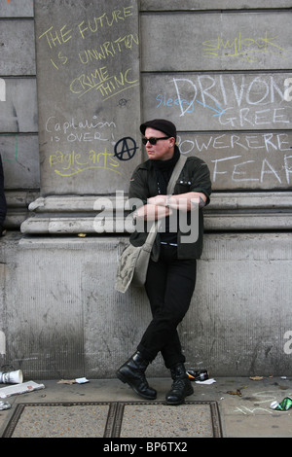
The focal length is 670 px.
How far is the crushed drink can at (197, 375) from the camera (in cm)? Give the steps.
Opposite edges: (187, 375), (208, 374)
True size ≈ 17.5 cm
Size in the image = √((208 − 187)² + (375 − 374)²) = 21 px
Distance from the camera = focal length × true size / size in the image = 670 × 17.5 / 21 = 558.3 cm
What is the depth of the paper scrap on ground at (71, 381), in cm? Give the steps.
Opposite edges: (57, 383), (88, 380)
True size ≈ 26.2 cm
Size in the image = √((88 − 57)² + (383 − 380)²) = 31 px
Distance from the camera = focal length × true size / size in the image = 670 × 26.2 / 31 = 566.3 cm
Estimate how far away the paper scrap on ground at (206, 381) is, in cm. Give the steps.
Opposite edges: (196, 383), (215, 380)
True size ≈ 15.8 cm
Size in the image = √((215 − 196)² + (383 − 380)²) = 19 px
Distance from the camera = focal length × true size / size in the image = 670 × 15.8 / 19 = 557.2 cm
